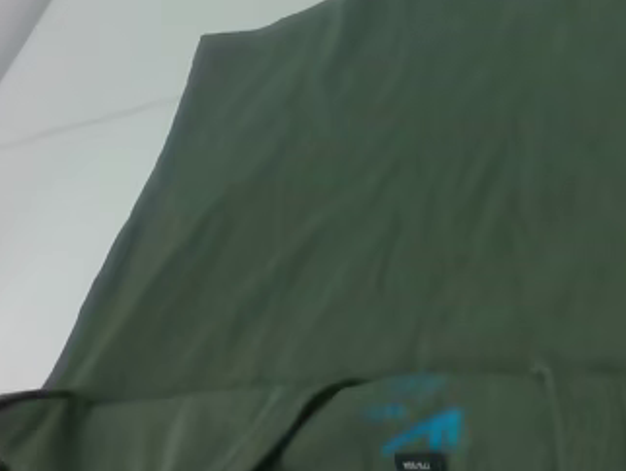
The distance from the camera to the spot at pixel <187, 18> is 79.6 cm.
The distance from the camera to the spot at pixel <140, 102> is 76.2 cm.
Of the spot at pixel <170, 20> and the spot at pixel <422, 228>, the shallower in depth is the spot at pixel <422, 228>.
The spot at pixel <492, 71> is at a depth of 50.0 cm.
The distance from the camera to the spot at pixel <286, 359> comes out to 48.0 cm.
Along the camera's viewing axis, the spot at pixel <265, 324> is 50.5 cm out.
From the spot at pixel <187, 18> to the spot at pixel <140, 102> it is 7.4 cm.
